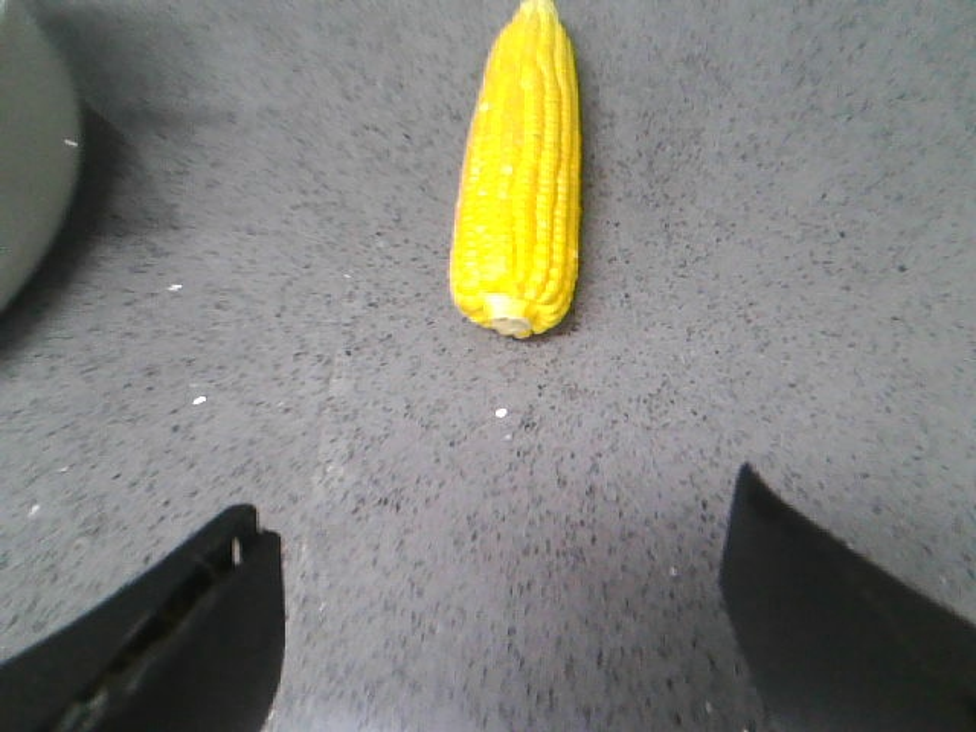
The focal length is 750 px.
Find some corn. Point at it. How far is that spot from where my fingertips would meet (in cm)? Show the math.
Where the fingertips would meet: at (502, 554), depth ≈ 11.7 cm
Corn: at (519, 174), depth ≈ 30.0 cm
Ahead = object depth − fingertip depth = 30.0 − 11.7 = 18.3 cm
Right of the fingertips ≈ 1.1 cm
Down from the fingertips ≈ -10.1 cm
Total distance = √(ahead² + right² + down²) = √(18.3² + 1.1² + (-10.1)²) = 20.9 cm
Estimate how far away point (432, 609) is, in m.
0.276
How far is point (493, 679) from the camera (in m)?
0.265
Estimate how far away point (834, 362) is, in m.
0.304
